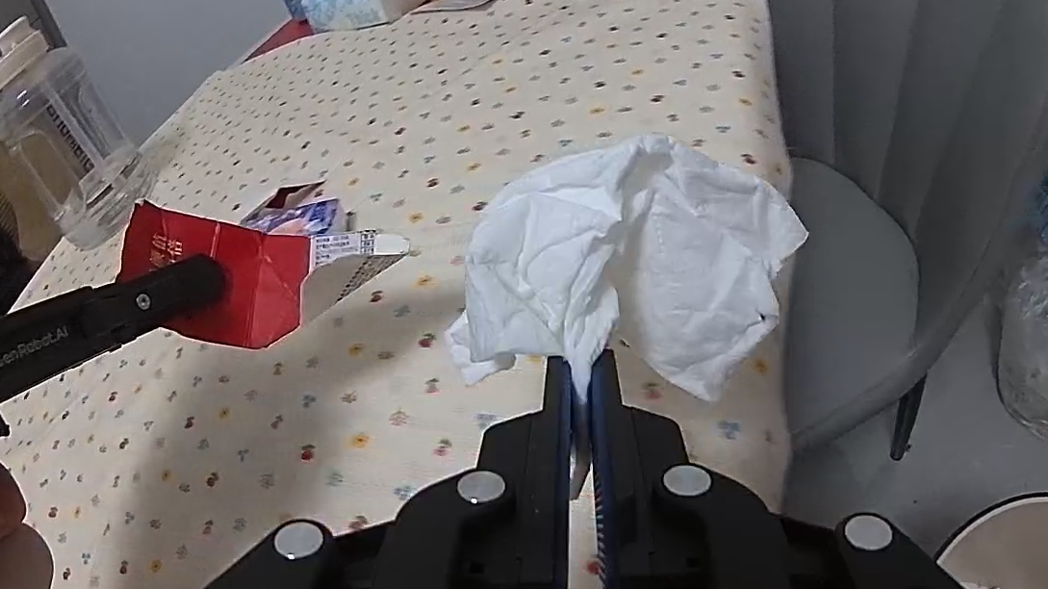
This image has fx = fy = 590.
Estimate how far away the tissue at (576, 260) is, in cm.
13.9
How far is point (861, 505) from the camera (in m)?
0.753
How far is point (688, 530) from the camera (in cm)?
7.2
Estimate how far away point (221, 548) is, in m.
0.185
